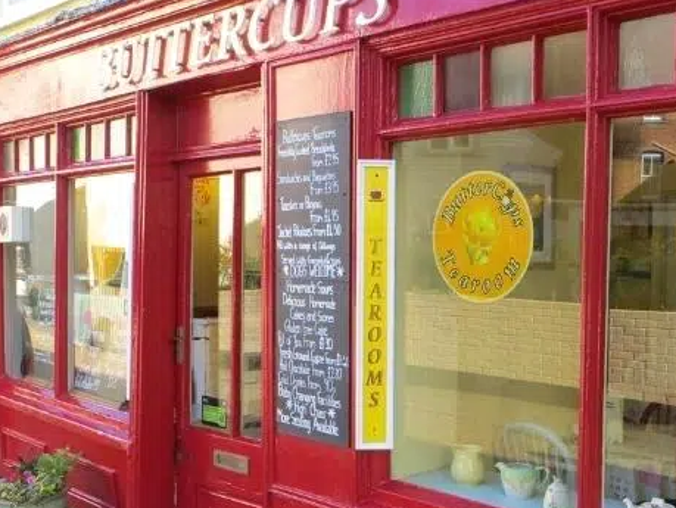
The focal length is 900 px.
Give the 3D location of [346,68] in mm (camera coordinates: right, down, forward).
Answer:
(44, -821, 4069)

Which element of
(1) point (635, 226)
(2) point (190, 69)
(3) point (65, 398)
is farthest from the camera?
(3) point (65, 398)

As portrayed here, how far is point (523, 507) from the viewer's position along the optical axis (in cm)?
370

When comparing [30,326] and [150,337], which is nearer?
[150,337]

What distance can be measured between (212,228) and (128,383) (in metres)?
1.16

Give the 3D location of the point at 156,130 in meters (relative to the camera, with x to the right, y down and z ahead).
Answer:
(-1.04, -0.71, 5.40)

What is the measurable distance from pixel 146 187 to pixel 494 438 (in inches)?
98.3

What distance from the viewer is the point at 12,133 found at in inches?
279

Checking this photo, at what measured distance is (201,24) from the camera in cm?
492

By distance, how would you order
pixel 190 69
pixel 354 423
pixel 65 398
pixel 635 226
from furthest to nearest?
1. pixel 65 398
2. pixel 190 69
3. pixel 354 423
4. pixel 635 226

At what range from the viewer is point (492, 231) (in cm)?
385

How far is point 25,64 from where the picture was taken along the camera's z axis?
21.8 ft

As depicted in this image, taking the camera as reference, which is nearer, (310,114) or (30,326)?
(310,114)

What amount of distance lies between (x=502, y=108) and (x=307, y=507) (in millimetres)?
2027

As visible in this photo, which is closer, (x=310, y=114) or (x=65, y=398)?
(x=310, y=114)

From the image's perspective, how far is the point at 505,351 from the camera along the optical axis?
436cm

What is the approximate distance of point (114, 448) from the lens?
5.70 meters

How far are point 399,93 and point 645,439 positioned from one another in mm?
1843

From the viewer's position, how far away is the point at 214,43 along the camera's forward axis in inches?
190

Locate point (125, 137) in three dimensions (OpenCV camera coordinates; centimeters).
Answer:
(-131, -72, 581)

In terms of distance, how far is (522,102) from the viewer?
3.55 meters

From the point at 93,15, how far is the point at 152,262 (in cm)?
154

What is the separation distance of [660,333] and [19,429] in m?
5.03
